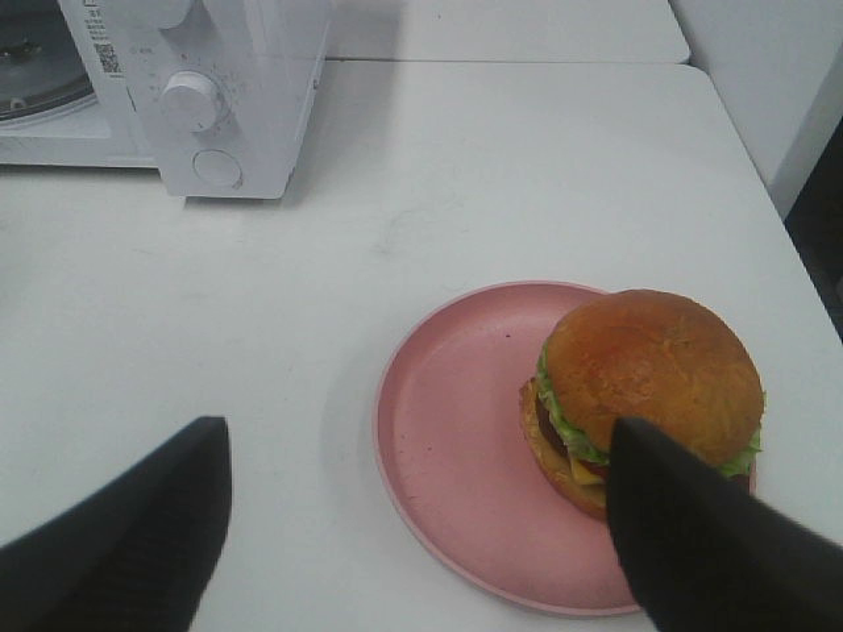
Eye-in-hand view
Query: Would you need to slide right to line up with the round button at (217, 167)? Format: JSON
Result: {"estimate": false}
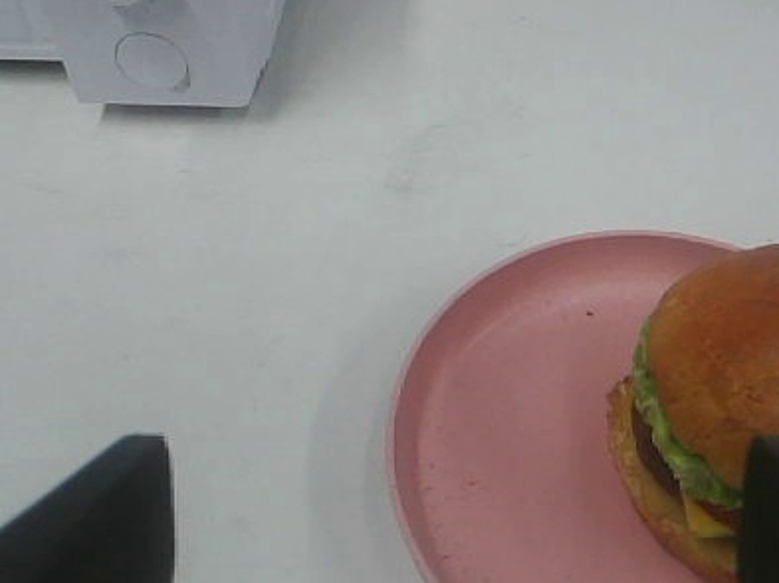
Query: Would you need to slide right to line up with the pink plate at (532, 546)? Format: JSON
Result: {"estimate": true}
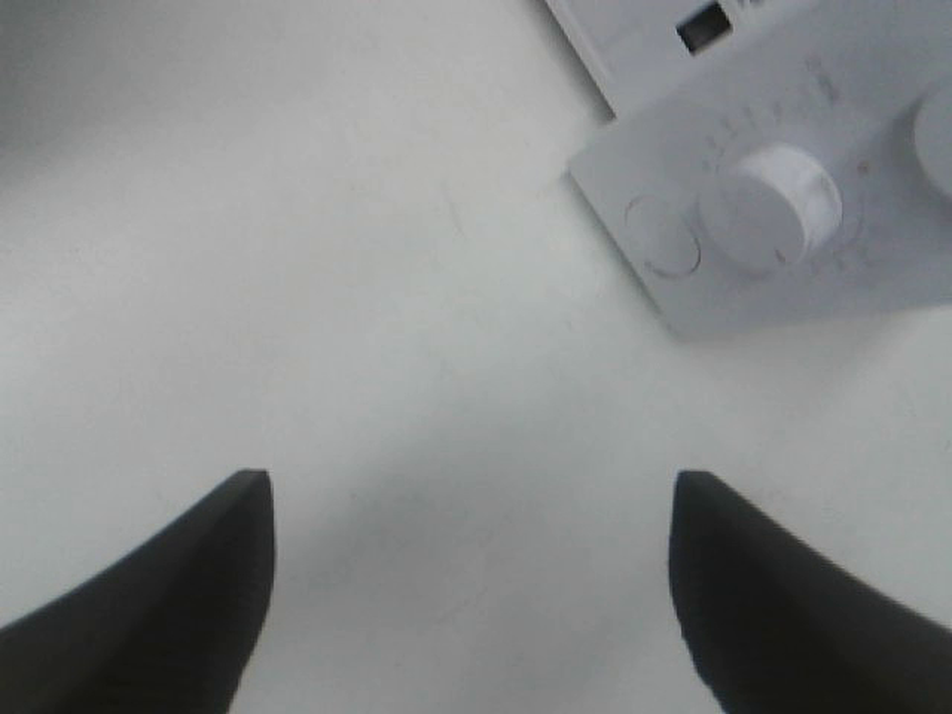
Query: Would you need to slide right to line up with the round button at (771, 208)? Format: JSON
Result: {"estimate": true}
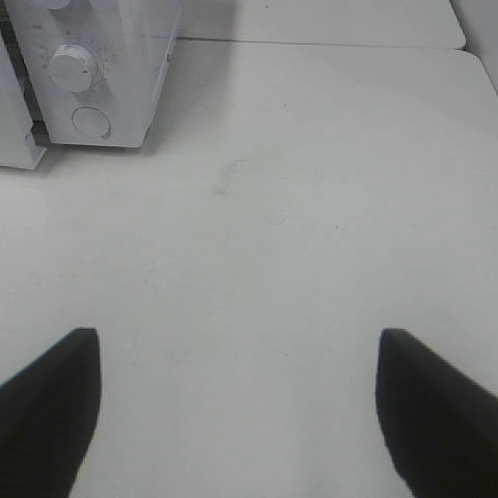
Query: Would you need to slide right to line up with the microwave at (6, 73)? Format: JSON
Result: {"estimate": false}
